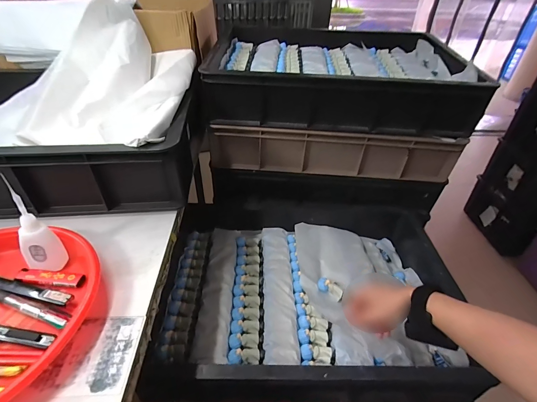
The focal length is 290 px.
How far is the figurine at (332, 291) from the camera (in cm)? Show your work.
Edge pixels: (318, 280), (343, 296)
True size ≈ 6.0 cm
Size in pixels = √((343 − 318)² + (296 − 280)²) = 30 px
Distance = focal length × true size / size in pixels = 290 × 6.0 / 30 = 58.0 cm
